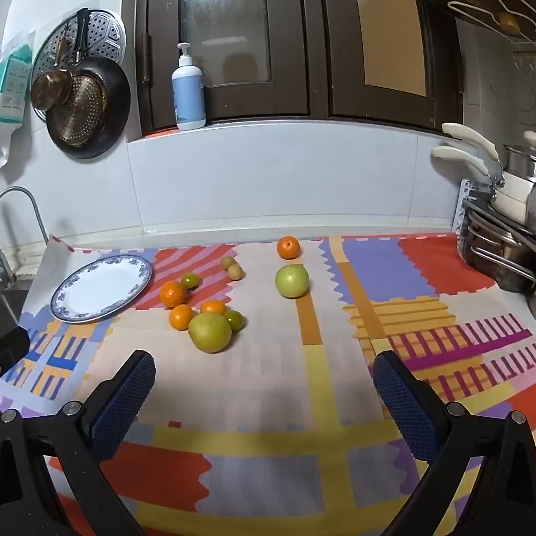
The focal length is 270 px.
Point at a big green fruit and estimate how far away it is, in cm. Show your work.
Pixel: (292, 281)
Endpoints: (275, 281), (309, 281)
Apparent span = 309 − 275 = 34 px
Physical span ≈ 4.9 cm
Depth = focal length × physical span ÷ apparent span = 270 × 4.9 ÷ 34 = 38.9 cm
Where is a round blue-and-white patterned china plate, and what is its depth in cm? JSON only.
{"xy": [96, 290], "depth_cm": 43.0}
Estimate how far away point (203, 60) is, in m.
0.415
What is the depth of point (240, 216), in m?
0.527
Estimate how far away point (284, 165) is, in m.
0.469
